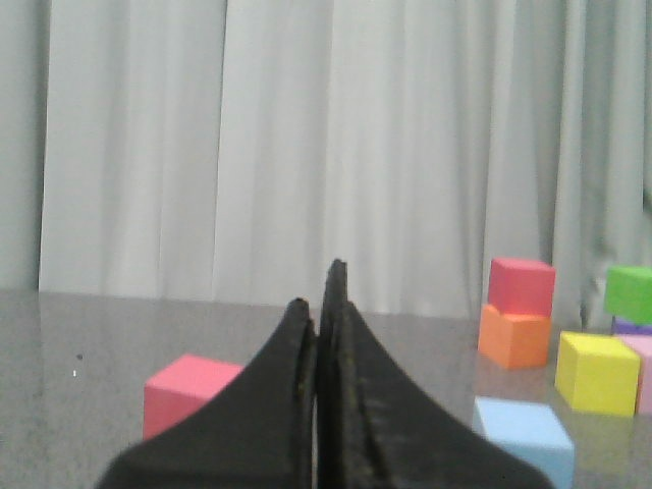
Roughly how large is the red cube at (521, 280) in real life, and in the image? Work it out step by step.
Physical span ≈ 7.2 cm
Edges: (519, 313), (523, 258)
Span in the image = √((523 - 519)² + (313 - 258)²) = 55 px
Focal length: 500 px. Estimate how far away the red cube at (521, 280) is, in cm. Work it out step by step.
Depth = focal length × physical span / span in the image = 500 × 7.2 / 55 = 65.5 cm
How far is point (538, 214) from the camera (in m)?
0.785
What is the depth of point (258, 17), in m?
0.796
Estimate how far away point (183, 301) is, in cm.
82.4
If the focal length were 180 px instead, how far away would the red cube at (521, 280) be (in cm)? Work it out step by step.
Depth = focal length × physical span / span in the image = 180 × 7.2 / 55 = 23.6 cm
